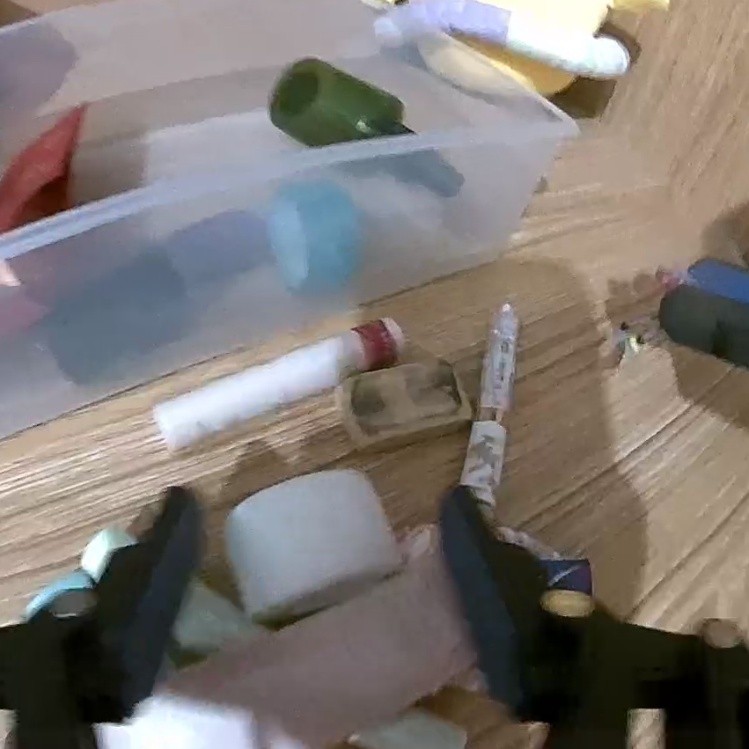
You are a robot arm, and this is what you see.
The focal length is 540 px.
With scissors working down from the picture's top, which of the pinkish strip or the teal tape roll seen at (x=319, y=238) do they reach first?
the teal tape roll

To bring the camera into contact with one of the pinkish strip or the teal tape roll seen at (x=319, y=238), which needs more travel?
the teal tape roll

